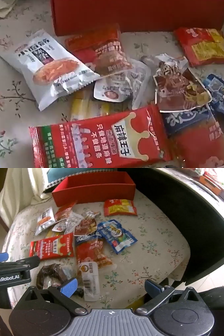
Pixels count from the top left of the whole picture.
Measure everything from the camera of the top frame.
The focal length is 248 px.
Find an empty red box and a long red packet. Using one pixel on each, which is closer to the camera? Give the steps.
Empty red box: pixel (138, 11), depth ≈ 33.0 cm
Long red packet: pixel (99, 147), depth ≈ 23.1 cm
Compare the depths: 23.1 < 33.0
Answer: long red packet
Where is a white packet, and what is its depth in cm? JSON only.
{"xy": [49, 68], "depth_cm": 27.0}
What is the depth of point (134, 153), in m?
0.230
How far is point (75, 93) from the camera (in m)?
0.274
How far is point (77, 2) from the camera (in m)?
0.313
